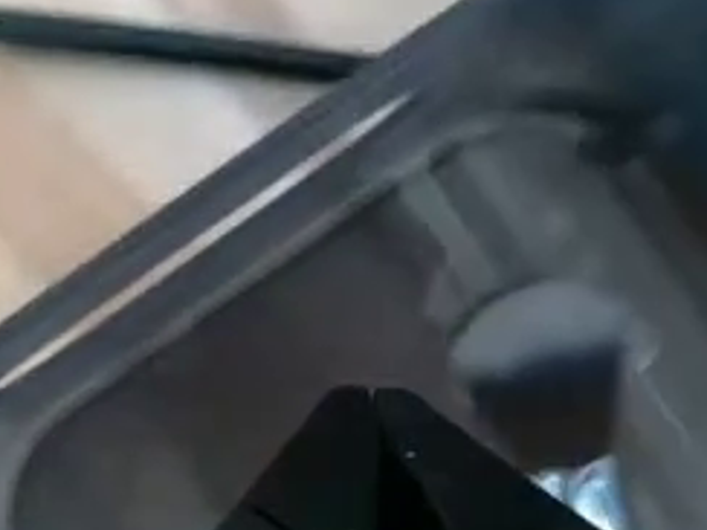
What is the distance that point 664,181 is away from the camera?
158 millimetres

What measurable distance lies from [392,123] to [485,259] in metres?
0.027

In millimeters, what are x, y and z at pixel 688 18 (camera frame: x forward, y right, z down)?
(156, 54, -40)

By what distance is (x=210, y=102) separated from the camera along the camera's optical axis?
0.154m

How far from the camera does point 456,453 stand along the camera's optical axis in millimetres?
86

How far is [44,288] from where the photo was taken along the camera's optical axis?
6.01 inches

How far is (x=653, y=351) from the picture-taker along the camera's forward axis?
16.0 centimetres

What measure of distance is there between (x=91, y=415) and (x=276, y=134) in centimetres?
5.6

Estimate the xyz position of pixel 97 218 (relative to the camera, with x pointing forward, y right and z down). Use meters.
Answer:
(0.153, -0.043, -0.008)

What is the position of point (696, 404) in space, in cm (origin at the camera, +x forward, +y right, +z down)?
(16.0, 5.6, 2.3)

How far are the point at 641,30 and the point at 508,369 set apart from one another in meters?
0.059

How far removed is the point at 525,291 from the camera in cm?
15.8

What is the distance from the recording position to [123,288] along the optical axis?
15.3cm

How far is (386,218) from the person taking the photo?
15.6 cm

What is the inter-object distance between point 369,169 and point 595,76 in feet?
0.130

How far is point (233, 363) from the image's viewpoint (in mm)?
155

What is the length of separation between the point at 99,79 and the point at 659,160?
3.65 inches

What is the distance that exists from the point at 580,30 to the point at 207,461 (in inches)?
3.67
